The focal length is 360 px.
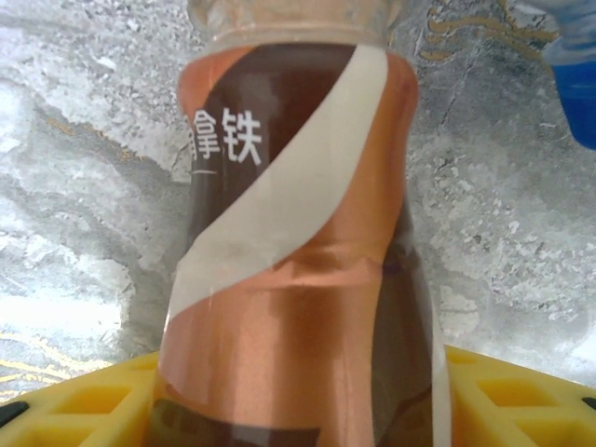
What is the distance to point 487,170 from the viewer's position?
0.293 feet

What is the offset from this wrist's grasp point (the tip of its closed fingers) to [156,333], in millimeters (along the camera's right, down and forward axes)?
(-37, -8, -2)

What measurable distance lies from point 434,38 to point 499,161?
3.4 centimetres

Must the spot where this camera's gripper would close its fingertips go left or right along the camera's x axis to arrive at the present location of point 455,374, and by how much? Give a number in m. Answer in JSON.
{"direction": "right", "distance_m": 0.030}

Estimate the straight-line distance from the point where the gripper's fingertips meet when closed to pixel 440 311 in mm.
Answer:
39

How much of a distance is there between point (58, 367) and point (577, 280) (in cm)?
14.1

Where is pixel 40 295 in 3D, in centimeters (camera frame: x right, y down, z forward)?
(-6.2, 1.7, 8.6)

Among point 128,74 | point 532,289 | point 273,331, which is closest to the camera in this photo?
point 273,331

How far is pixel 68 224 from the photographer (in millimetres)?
82

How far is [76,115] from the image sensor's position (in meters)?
0.076

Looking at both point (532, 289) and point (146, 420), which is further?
point (532, 289)

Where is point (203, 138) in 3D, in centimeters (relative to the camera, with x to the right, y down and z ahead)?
(-1.6, -1.4, 6.0)

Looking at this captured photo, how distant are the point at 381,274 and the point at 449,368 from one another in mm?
30

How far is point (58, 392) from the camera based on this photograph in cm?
6.8

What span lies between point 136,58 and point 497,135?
84 mm

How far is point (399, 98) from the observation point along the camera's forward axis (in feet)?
0.206

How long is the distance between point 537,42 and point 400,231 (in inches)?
2.33

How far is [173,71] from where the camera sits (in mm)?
76

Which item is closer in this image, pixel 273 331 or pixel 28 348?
pixel 273 331

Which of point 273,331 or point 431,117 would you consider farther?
point 431,117

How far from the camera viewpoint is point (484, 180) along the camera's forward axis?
9.0cm

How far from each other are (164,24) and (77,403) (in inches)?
3.02

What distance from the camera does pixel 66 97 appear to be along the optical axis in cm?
7.5

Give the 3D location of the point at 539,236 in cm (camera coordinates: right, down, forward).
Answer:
(6.4, 0.3, 9.6)

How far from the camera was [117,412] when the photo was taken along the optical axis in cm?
6.0

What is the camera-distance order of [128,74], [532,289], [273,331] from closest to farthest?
[273,331]
[128,74]
[532,289]
